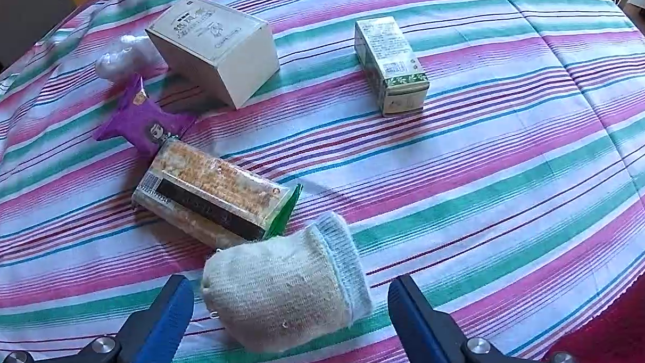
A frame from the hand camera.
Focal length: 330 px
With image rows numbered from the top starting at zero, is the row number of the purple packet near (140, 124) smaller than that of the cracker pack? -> Yes
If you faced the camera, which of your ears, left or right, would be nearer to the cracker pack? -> Right
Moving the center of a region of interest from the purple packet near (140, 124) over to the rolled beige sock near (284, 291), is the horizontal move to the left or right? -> Right
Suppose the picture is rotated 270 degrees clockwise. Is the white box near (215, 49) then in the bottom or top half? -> Bottom
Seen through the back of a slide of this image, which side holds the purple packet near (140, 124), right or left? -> Right
